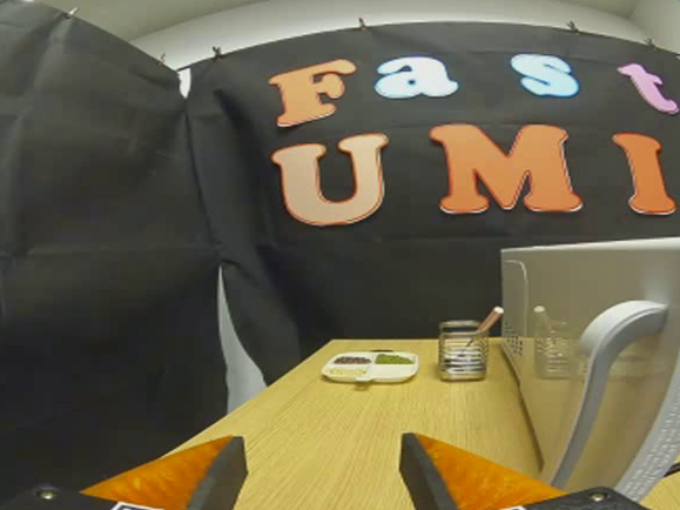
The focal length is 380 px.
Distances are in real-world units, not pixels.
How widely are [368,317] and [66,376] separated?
2.644 feet

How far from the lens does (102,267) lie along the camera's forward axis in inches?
30.24

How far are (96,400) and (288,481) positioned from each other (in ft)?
2.103

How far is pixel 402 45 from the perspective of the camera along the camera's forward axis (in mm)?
964

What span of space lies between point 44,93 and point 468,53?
114.7 cm

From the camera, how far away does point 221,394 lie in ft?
3.503

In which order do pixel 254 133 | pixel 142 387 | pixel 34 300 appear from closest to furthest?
pixel 34 300 → pixel 142 387 → pixel 254 133

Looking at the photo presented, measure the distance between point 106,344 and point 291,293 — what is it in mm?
562

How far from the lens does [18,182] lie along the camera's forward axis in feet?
1.934

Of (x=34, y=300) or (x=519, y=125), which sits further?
(x=519, y=125)

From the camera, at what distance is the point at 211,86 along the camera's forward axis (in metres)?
1.121

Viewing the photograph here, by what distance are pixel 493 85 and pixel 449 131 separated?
22.1 centimetres

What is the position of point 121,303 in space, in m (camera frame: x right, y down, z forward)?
(-0.532, 0.123, 0.797)

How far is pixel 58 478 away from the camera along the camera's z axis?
1.671 feet

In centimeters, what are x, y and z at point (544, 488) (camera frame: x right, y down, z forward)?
(6.6, 7.9, 8.2)

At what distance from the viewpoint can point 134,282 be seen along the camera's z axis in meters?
0.847

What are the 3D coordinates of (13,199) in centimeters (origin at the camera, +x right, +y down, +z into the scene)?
(-69.9, -16.7, 57.6)

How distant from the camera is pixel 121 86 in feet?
2.921

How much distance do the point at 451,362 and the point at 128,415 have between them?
2.519 ft

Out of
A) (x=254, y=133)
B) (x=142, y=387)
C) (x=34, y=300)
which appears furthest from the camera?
(x=254, y=133)

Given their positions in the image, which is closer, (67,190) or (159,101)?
(67,190)

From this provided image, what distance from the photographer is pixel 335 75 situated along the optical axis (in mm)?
1025

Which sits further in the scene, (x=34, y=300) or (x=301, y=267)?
(x=301, y=267)
